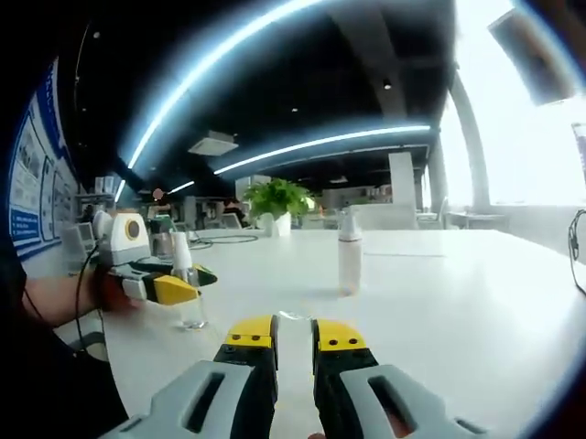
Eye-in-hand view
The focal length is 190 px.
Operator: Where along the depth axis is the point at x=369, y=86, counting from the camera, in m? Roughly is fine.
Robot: 2.19 m
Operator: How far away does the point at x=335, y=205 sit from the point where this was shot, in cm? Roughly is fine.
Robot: 544 cm
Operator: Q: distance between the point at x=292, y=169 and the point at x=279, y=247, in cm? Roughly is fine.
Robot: 493 cm
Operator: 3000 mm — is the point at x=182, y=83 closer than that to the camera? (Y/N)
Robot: Y
